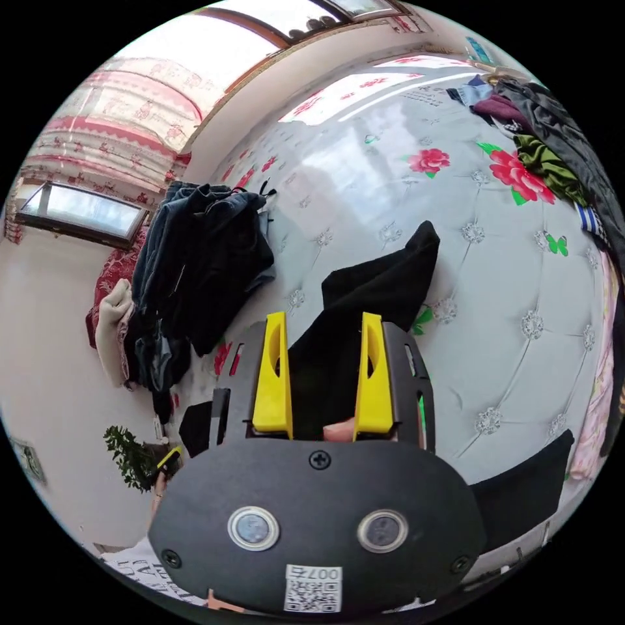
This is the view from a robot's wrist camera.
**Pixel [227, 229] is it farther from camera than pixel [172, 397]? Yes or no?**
No.

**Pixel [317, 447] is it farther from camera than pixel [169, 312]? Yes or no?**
No.

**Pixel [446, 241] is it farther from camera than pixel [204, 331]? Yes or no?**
No.

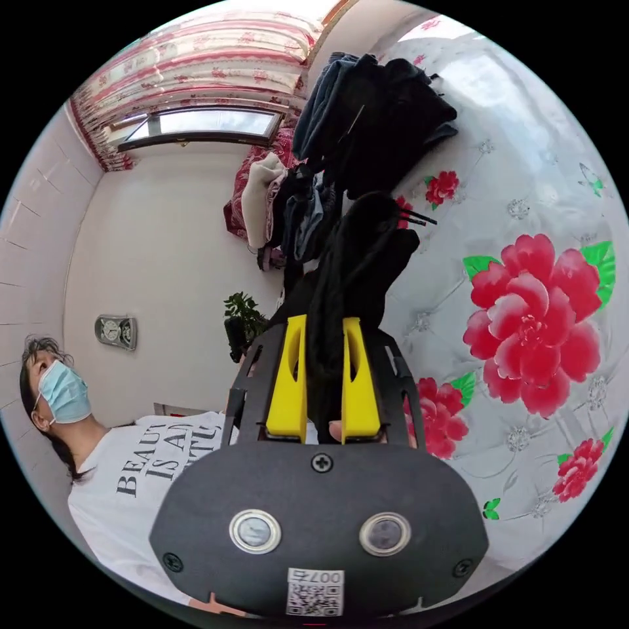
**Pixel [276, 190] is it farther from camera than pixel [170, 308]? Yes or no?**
No.

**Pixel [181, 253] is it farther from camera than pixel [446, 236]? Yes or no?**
Yes.

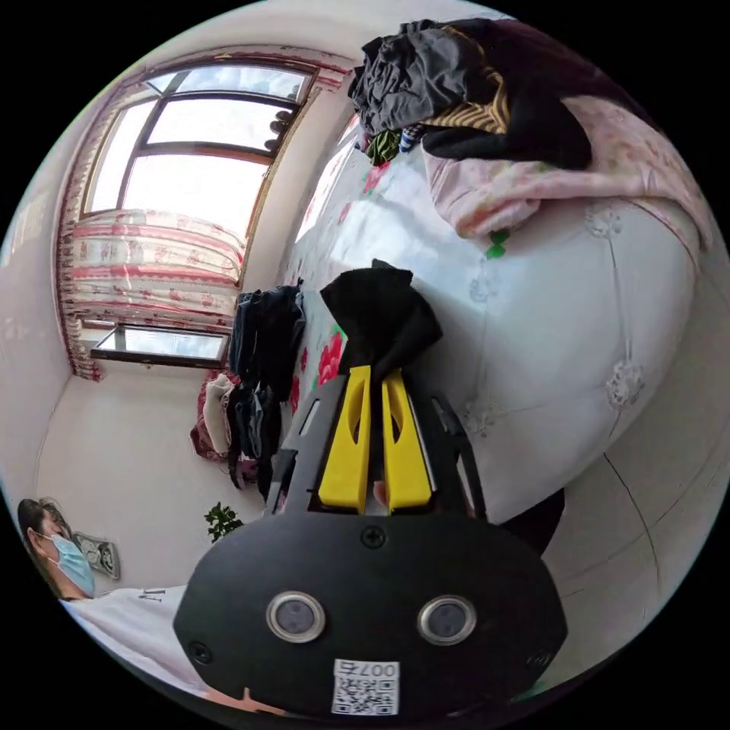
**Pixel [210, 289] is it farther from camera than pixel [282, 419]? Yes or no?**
Yes.

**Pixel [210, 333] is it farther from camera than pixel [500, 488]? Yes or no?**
Yes.

